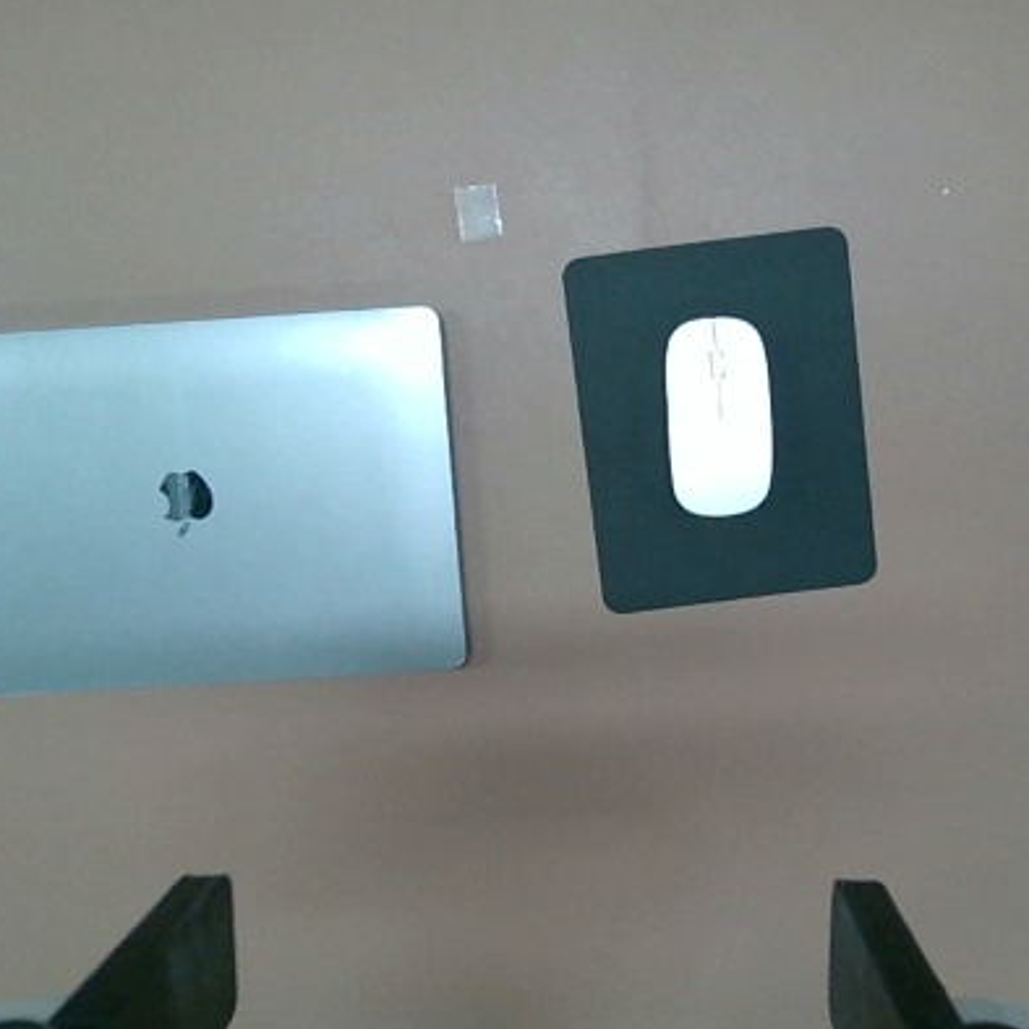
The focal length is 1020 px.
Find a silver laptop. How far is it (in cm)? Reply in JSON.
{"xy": [181, 502], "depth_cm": 58.6}
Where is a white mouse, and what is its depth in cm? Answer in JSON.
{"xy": [714, 353], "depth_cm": 58.4}
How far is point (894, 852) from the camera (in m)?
0.625
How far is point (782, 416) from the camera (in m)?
0.590
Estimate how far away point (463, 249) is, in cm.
57.7
